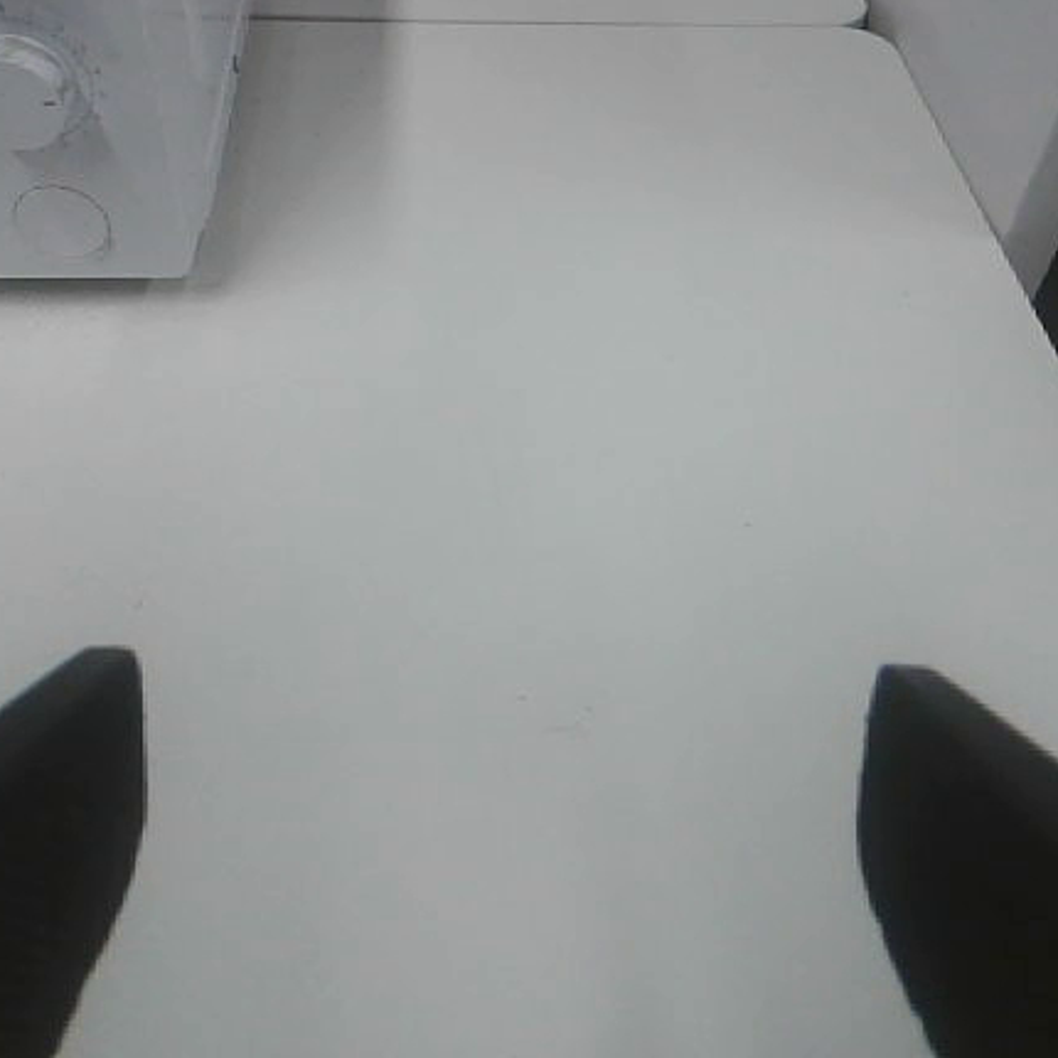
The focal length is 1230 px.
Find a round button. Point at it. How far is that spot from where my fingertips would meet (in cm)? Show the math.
Where the fingertips would meet: pixel (520, 742), depth ≈ 12.0 cm
Round button: pixel (60, 220), depth ≈ 47.6 cm
Forward = object depth - fingertip depth = 47.6 - 12.0 = 35.6 cm
Right of the fingertips ≈ -17.6 cm
Down from the fingertips ≈ -10.9 cm
Total distance = √(forward² + right² + down²) = √(35.6² + (-17.6)² + (-10.9)²) = 41.2 cm
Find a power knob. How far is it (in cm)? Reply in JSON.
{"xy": [15, 87], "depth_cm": 41.9}
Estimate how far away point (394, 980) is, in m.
0.326
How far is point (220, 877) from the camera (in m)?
0.344
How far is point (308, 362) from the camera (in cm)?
48.8
